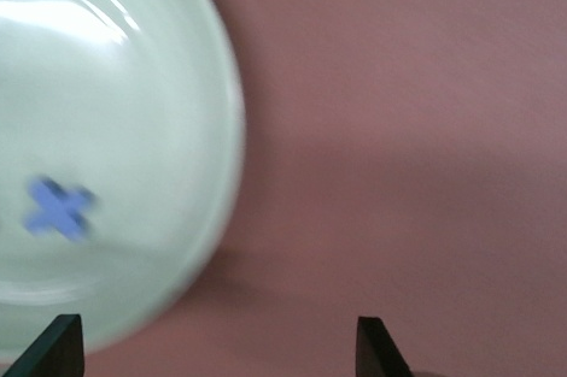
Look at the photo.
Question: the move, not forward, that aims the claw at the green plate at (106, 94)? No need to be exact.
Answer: Left by 5 cm, then up by 9 cm.

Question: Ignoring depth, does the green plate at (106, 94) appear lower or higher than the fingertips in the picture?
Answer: Higher.

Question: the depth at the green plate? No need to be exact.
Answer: About 20 cm.

